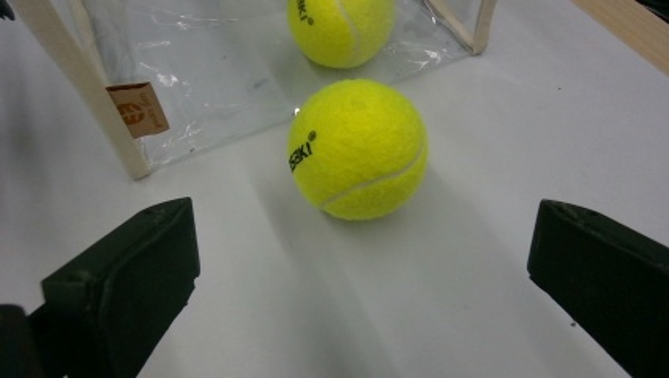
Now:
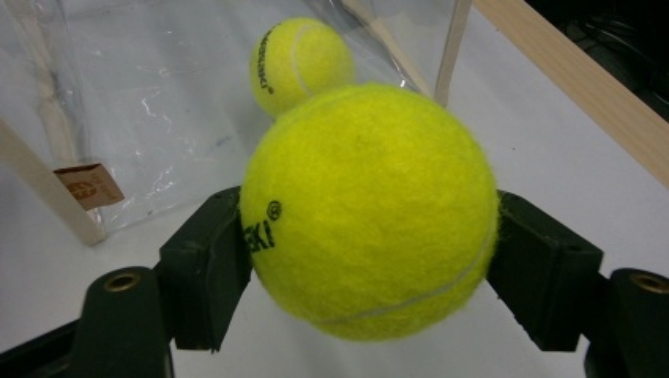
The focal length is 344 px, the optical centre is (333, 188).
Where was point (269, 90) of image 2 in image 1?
[308, 21]
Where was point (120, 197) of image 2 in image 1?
[166, 127]
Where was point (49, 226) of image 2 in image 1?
[97, 162]
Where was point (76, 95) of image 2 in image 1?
[115, 45]
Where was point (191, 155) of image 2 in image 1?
[230, 97]
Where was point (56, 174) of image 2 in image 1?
[107, 90]
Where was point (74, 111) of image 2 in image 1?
[115, 59]
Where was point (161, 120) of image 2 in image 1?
[198, 66]
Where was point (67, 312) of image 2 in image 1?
hidden
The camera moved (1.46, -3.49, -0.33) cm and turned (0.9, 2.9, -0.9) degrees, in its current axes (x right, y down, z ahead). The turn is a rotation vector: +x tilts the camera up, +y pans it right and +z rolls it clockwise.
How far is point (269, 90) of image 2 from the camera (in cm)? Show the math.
Same point in image 1: (308, 21)
Lens distortion: small
With the camera's turn undone = (308, 21) rotated by (-0.9, -2.9, 0.9) degrees = (293, 26)
Disparity in y = 26 - 90 = -64 px
Pixels from centre = 26 - 188 = -162 px
Depth = (focal length · move down - pixels from centre · move ahead) / disparity = (344 · (-3.49) - (-162) · (-0.33)) / (-64) = (-1200.56 - 53.46) / (-64) = -1254.02 / (-64) = 19.6 cm
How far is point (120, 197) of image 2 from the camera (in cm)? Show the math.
Same point in image 1: (166, 127)
Lens distortion: small
With the camera's turn undone = (166, 127) rotated by (-0.9, -2.9, 0.9) degrees = (145, 128)
Disparity in y = 128 - 197 = -69 px
Pixels from centre = 128 - 188 = -60 px
Depth = (focal length · move down - pixels from centre · move ahead) / disparity = (344 · (-3.49) - (-60) · (-0.33)) / (-69) = (-1200.56 - 19.8) / (-69) = -1220.36 / (-69) = 17.7 cm
